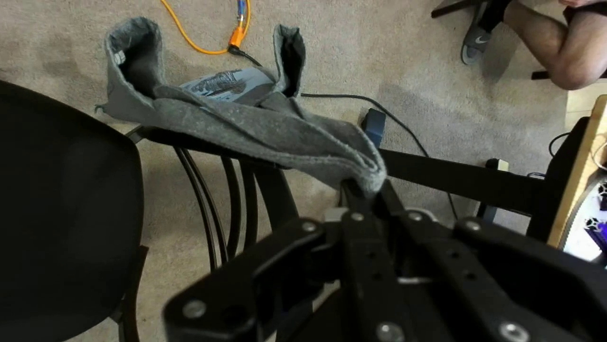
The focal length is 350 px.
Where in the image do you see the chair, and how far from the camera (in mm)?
(66, 214), 563 mm

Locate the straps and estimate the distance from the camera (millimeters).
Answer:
[317,147], 167 millimeters

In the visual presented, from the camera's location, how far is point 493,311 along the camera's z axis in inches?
2.92

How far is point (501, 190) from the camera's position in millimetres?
756

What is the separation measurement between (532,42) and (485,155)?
564 millimetres

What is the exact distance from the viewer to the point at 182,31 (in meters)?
1.010

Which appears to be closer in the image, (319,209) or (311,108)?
(311,108)

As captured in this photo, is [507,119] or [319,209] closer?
[319,209]

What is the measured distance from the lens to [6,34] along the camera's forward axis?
85.3 centimetres

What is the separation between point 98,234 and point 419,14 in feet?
4.282

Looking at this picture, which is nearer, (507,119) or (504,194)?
(504,194)

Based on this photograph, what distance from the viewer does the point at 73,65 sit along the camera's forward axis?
3.014ft

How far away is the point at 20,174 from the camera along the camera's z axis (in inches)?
20.81

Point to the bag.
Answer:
(213, 121)

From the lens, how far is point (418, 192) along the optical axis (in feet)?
4.937

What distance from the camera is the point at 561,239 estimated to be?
0.591 meters

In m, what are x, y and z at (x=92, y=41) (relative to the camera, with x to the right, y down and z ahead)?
(-0.557, -0.342, 0.927)

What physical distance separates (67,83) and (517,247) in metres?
1.094

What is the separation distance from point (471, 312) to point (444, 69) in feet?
5.052

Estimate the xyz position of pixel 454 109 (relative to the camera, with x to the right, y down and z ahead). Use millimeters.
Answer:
(654, -265, 1503)
